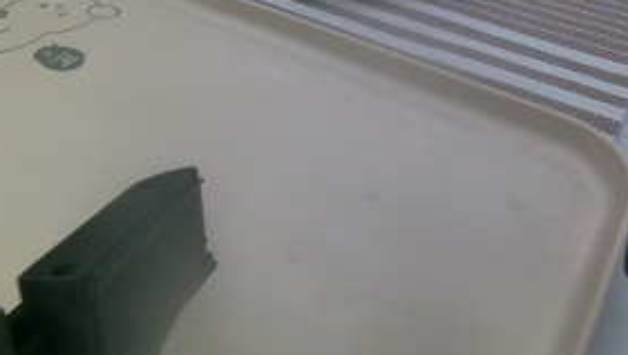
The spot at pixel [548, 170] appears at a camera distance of 0.18 meters.
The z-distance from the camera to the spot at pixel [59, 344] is 0.07 meters.
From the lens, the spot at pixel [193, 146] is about 0.20 meters away.
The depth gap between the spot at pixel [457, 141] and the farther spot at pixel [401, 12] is 0.08 meters.
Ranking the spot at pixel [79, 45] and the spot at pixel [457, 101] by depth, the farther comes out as the spot at pixel [79, 45].
